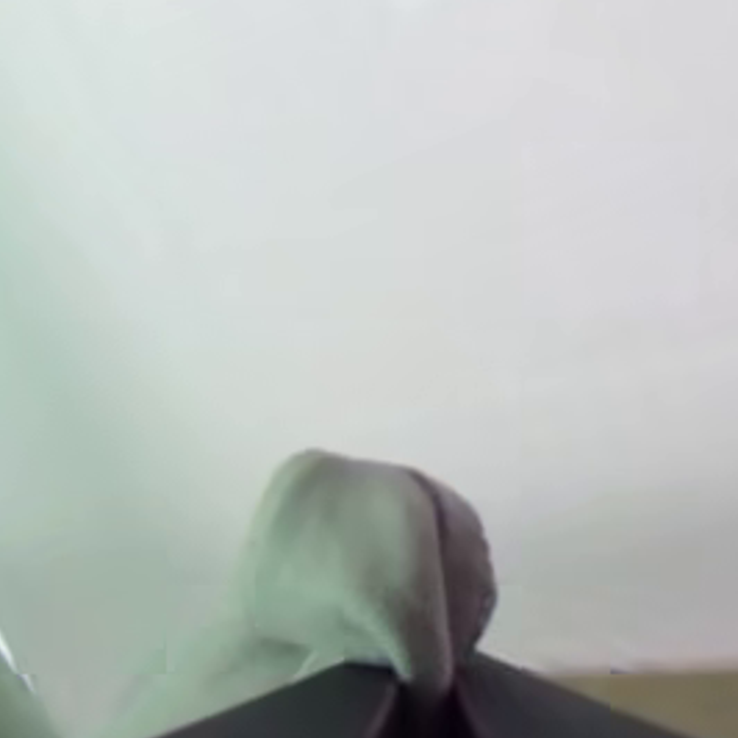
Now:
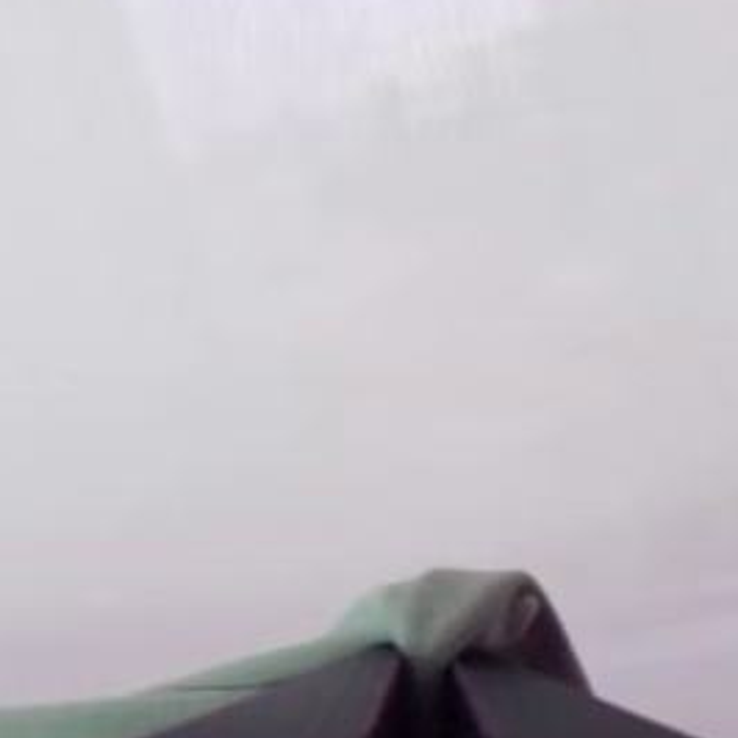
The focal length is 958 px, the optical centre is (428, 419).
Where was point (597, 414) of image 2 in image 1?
out of view
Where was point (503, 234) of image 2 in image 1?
out of view
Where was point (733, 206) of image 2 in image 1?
out of view
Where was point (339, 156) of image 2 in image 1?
out of view
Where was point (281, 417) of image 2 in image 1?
out of view
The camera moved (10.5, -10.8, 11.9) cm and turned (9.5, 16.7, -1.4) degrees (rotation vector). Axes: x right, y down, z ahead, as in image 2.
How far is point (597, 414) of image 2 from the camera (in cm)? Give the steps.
In image 1: out of view, so can't triangulate
Depth by eye: about 38.5 cm
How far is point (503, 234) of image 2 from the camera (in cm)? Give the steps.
In image 1: out of view, so can't triangulate
Depth by eye: about 36.3 cm
